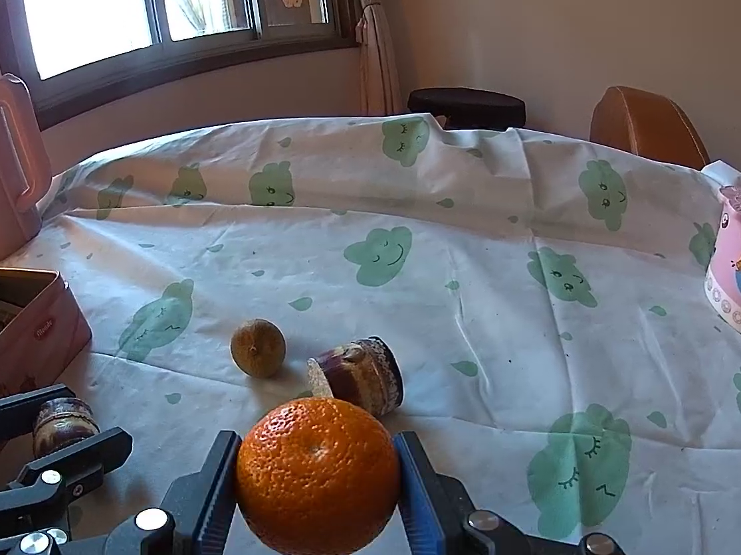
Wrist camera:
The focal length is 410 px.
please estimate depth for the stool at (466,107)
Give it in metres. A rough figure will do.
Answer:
1.57 metres from the camera.
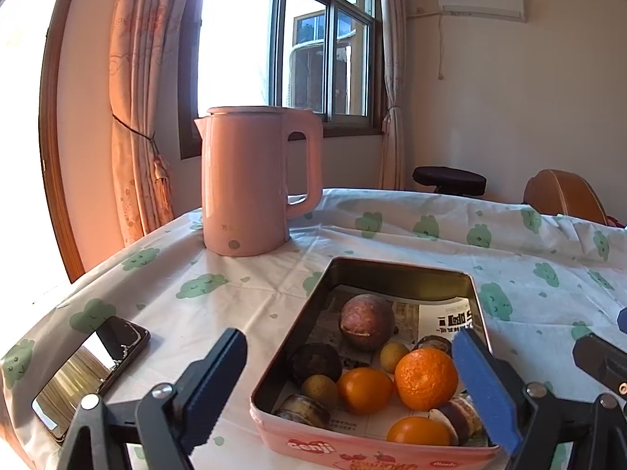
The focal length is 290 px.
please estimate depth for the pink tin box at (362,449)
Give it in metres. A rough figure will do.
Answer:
0.12 metres from the camera.
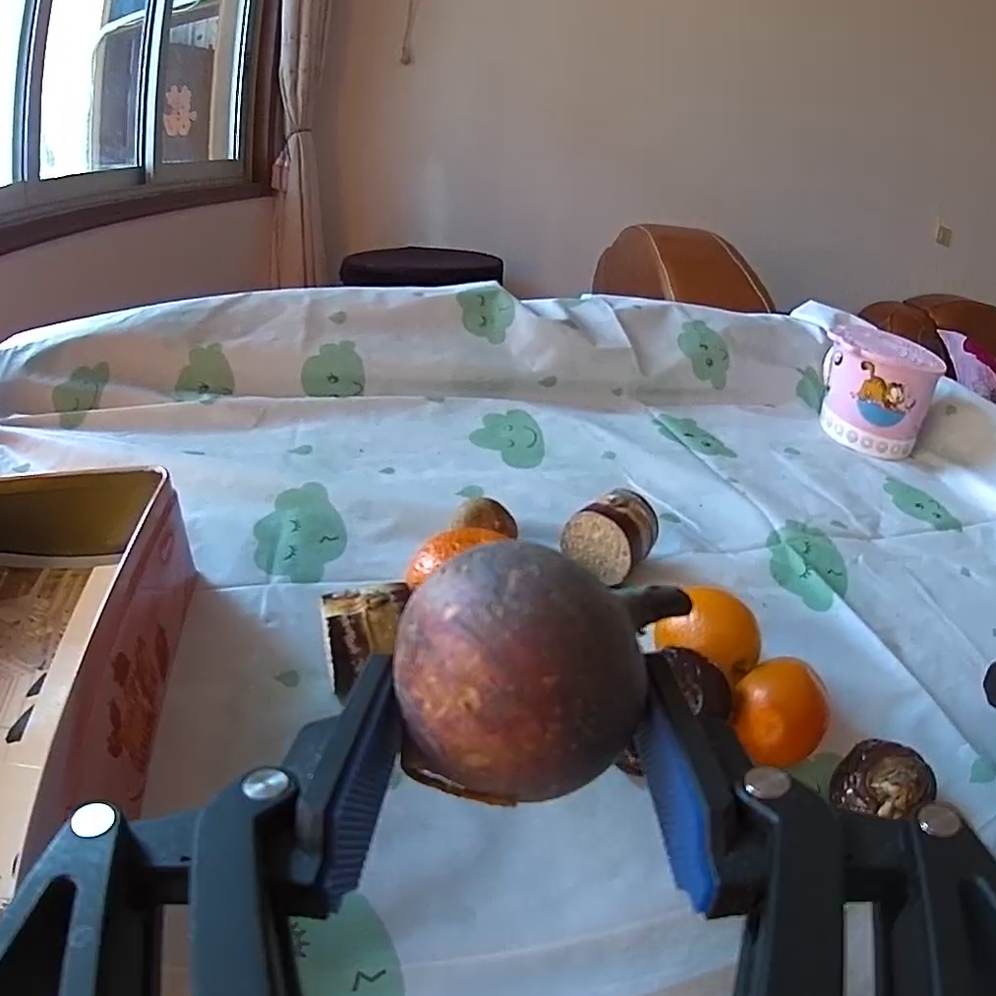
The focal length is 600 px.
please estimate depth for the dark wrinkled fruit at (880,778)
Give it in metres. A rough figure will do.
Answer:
0.14 metres from the camera.
